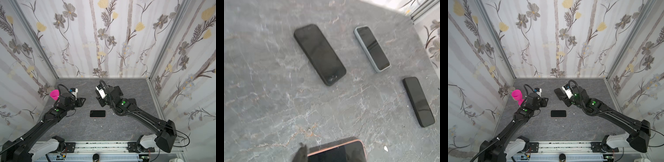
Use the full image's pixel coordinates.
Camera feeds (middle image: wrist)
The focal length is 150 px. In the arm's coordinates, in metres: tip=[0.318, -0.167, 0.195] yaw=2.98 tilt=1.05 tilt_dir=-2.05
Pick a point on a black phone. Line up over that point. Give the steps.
Black phone: pixel (319, 54)
Going straight down, the gripper lands at: (272, 156)
Error right in the image ≈ 0.073 m
Error up in the image ≈ 0.202 m
Image right, in the arm's axes = (cos(yaw), sin(yaw)) = (cos(2.98), sin(2.98)) = (-0.987, 0.161)
Image up, in the arm's axes = (-sin(yaw), cos(yaw)) = (-0.161, -0.987)
Move = error right × image right + error up × image up = 0.073 × (-0.987, 0.161) + 0.202 × (-0.161, -0.987) = (-0.105, -0.188) m
Goal = tip + move = (0.318, -0.167) + (-0.105, -0.188) = (0.213, -0.355) m
Length of the move = √((-0.105)² + (-0.188)²) = 0.215 m
Lined up before moving (within 0.02 m)? 0.215 ≥ 0.02, so no
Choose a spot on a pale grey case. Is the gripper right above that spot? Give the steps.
Pale grey case: pixel (371, 48)
Going straight down, the gripper lands at: (272, 156)
Error right in the image ≈ 0.251 m
Error up in the image ≈ 0.278 m
Image right, in the arm's axes = (cos(yaw), sin(yaw)) = (cos(2.98), sin(2.98)) = (-0.987, 0.161)
Image up, in the arm's axes = (-sin(yaw), cos(yaw)) = (-0.161, -0.987)
Move = error right × image right + error up × image up = 0.251 × (-0.987, 0.161) + 0.278 × (-0.161, -0.987) = (-0.292, -0.234) m
Goal = tip + move = (0.318, -0.167) + (-0.292, -0.234) = (0.026, -0.401) m
Length of the move = √((-0.292)² + (-0.234)²) = 0.374 m
Lined up (within 0.02 m)? 0.374 ≥ 0.02, so no
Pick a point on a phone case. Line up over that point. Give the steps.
Phone case: pixel (361, 145)
Going straight down, the gripper lands at: (272, 156)
Error right in the image ≈ 0.184 m
Error up in the image ≈ 0.019 m
Image right, in the arm's axes = (cos(yaw), sin(yaw)) = (cos(2.98), sin(2.98)) = (-0.987, 0.161)
Image up, in the arm's axes = (-sin(yaw), cos(yaw)) = (-0.161, -0.987)
Move = error right × image right + error up × image up = 0.184 × (-0.987, 0.161) + 0.019 × (-0.161, -0.987) = (-0.185, 0.011) m
Goal = tip + move = (0.318, -0.167) + (-0.185, 0.011) = (0.133, -0.156) m
Length of the move = √((-0.185)² + 0.011²) = 0.185 m
Lined up before moving (within 0.02 m)? 0.185 ≥ 0.02, so no
